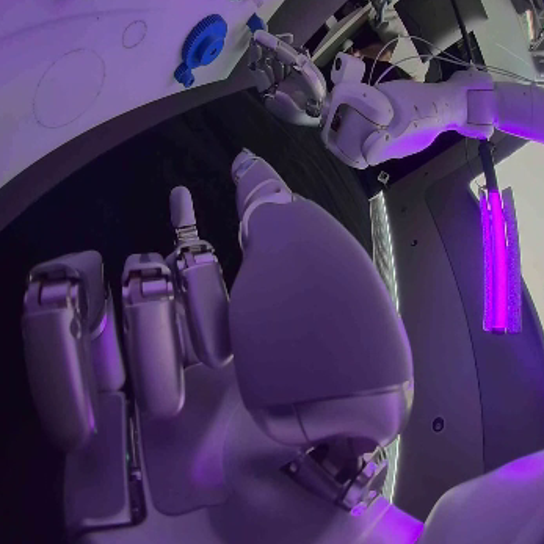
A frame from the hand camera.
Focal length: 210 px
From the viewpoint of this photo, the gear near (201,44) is 16.3 cm away.
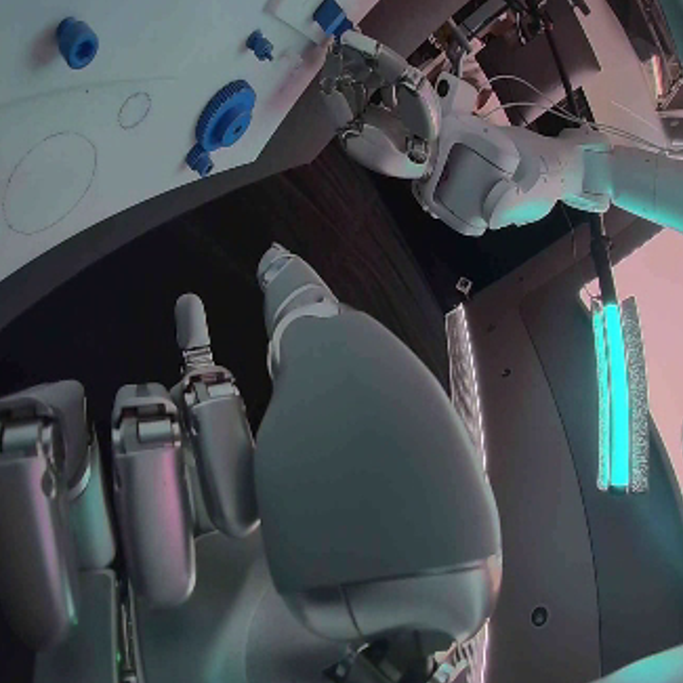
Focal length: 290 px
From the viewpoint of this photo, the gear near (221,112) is 18.9 cm away.
